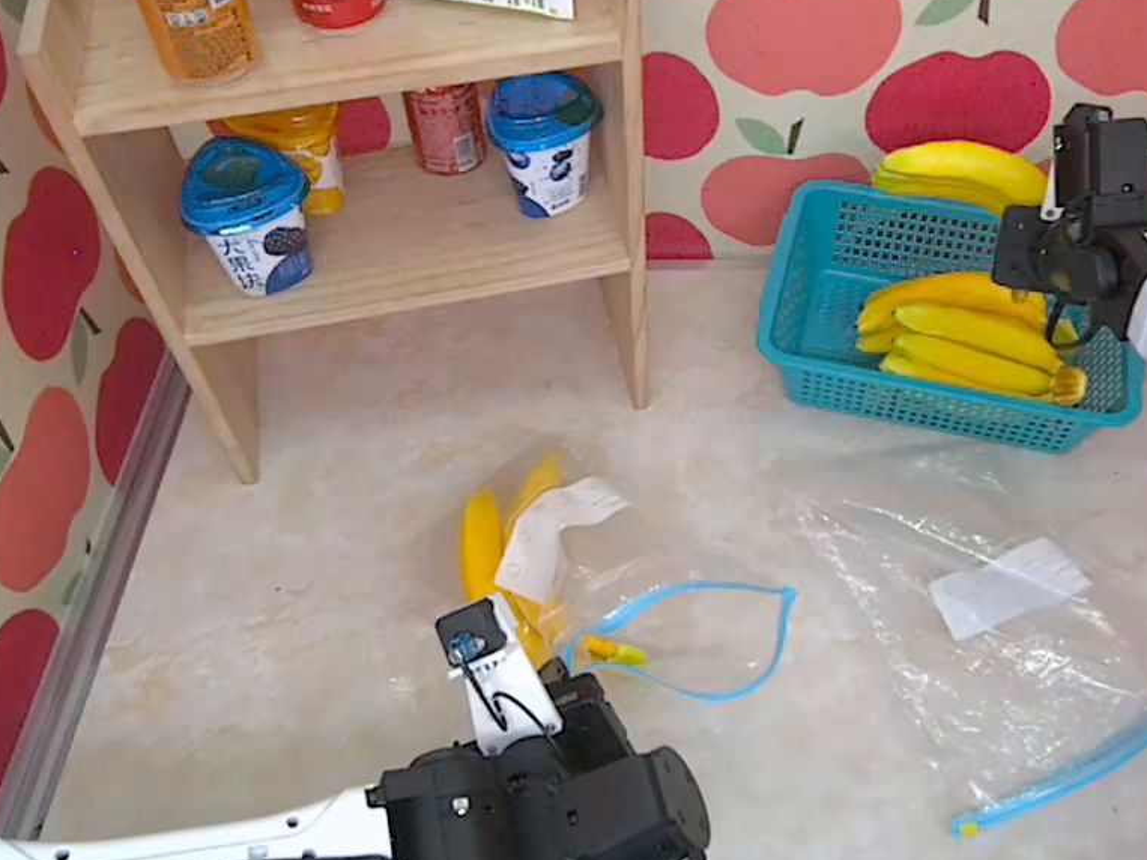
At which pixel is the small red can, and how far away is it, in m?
(447, 127), 0.962 m
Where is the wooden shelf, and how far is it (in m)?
(405, 245), 0.974 m
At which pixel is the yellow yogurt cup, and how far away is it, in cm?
(307, 134), 90.5 cm
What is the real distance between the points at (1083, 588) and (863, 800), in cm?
24.2
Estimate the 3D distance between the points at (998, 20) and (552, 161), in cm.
46.4
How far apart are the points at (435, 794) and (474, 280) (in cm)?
49.1
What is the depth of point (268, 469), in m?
1.070
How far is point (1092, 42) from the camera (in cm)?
106.3
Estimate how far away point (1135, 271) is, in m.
0.674
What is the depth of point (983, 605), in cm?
90.9
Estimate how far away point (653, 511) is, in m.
1.042
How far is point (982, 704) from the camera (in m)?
0.886
